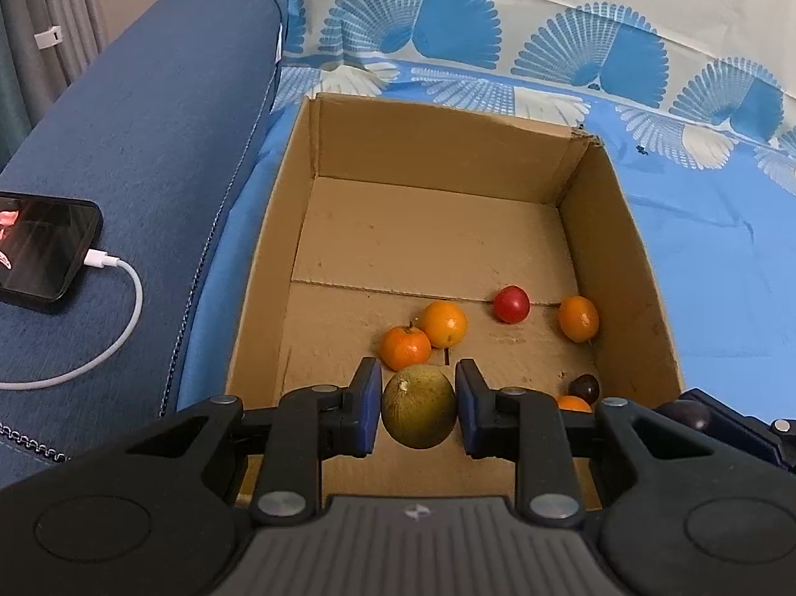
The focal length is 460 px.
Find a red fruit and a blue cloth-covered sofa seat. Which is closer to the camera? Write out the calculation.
Red fruit: pixel (511, 303), depth ≈ 38.5 cm
Blue cloth-covered sofa seat: pixel (776, 277), depth ≈ 51.1 cm
Depths: 38.5 < 51.1
Closer to the camera: red fruit
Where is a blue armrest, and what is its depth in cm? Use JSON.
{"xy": [141, 153], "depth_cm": 30.5}
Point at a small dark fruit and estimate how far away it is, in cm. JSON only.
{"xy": [587, 387], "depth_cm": 34.3}
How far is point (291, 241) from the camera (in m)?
0.383
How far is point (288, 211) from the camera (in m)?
0.362
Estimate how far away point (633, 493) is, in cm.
5.9
